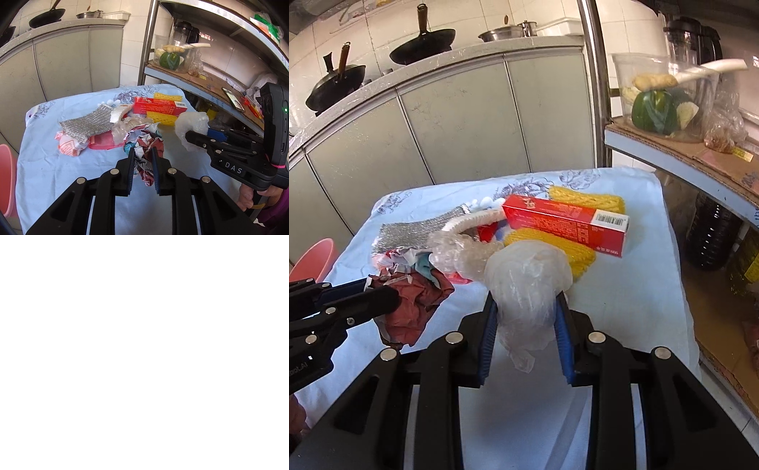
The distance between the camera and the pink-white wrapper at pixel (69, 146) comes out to one hundred fifty-four millimetres.
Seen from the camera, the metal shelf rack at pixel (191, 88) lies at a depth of four hundred forty-two millimetres.
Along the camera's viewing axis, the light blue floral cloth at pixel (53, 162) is one hundred fifty-five millimetres out.
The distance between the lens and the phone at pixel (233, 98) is three hundred eighty-three millimetres.
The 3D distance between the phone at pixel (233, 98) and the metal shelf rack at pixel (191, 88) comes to two hundred fifteen millimetres.
